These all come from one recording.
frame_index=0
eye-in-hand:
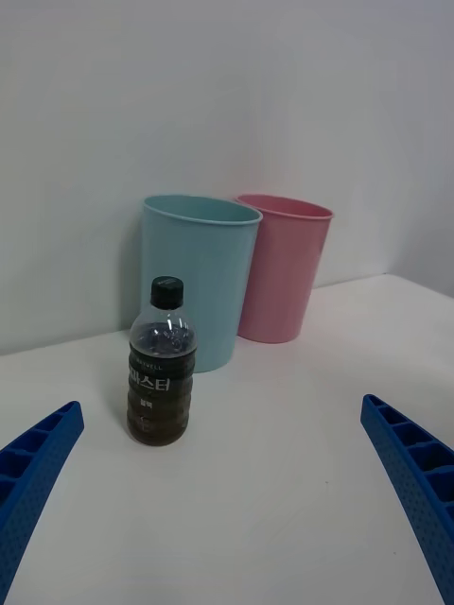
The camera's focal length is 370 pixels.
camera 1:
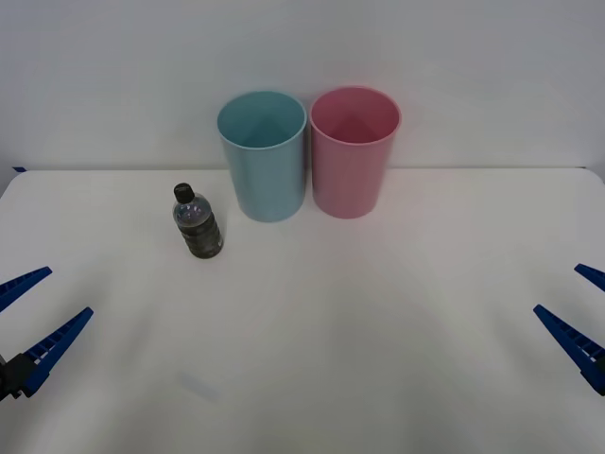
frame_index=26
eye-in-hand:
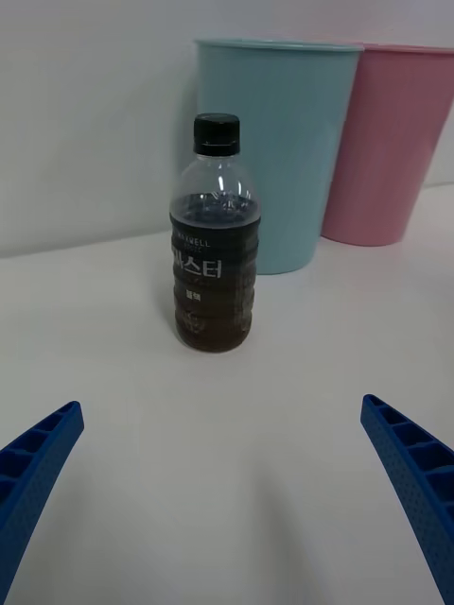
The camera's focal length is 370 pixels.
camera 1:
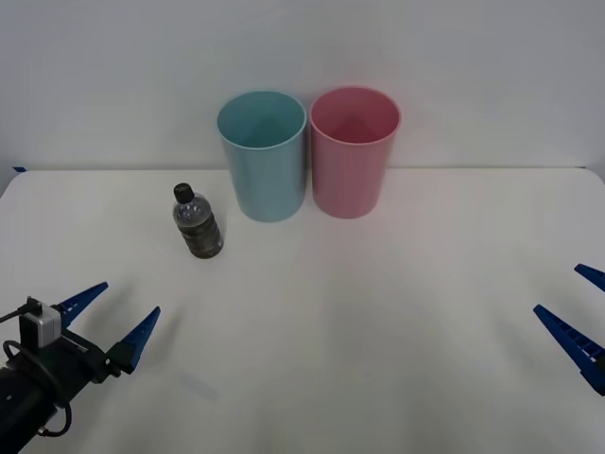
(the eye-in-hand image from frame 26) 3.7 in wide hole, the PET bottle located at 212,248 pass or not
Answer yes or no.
Yes
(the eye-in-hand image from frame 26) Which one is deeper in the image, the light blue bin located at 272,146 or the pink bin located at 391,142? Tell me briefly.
It would be the pink bin.
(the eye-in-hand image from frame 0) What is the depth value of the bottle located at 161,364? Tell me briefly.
14.0 in or so.
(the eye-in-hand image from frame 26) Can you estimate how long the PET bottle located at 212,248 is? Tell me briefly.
I'd say 7.2 in.
